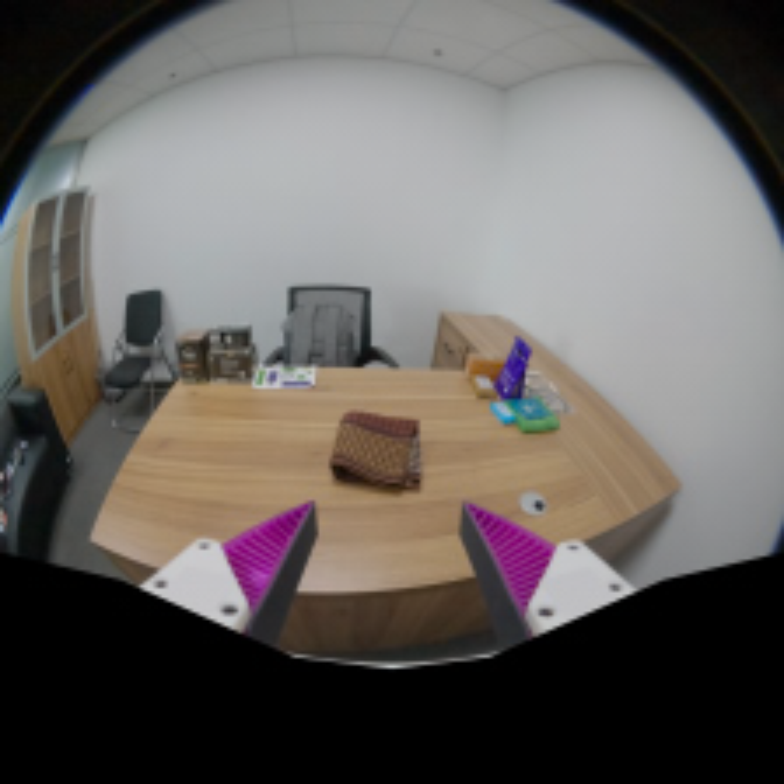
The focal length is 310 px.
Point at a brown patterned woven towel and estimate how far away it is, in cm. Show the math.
Location: (369, 446)
Edge pixels: (334, 449), (418, 449)
Apparent size = 418 - 334 = 84 px
Real size: about 17.9 cm
Depth = focal length * real size / apparent size = 310 * 17.9 / 84 = 66.1 cm
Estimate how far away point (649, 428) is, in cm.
83.7
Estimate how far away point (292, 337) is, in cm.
131.3
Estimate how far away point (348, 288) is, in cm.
145.7
